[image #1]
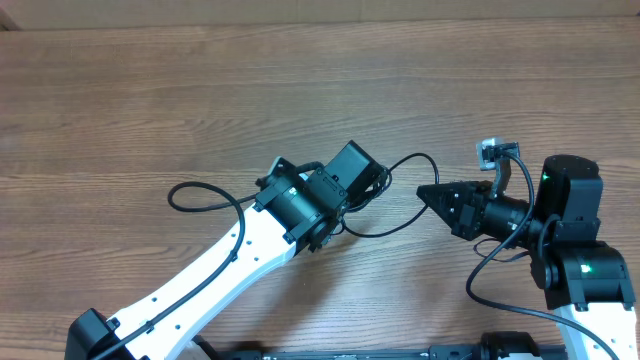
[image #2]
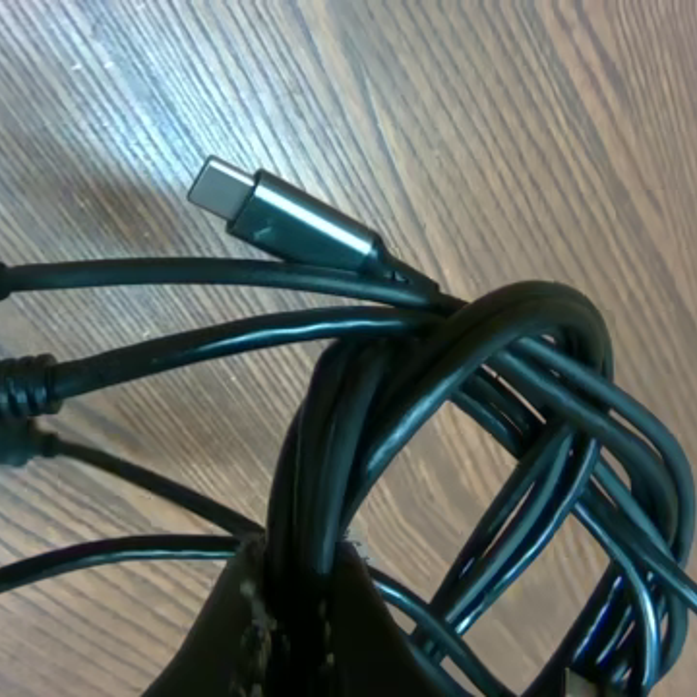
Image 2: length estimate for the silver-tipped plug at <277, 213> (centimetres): 3.4
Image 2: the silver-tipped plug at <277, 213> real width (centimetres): 1.1
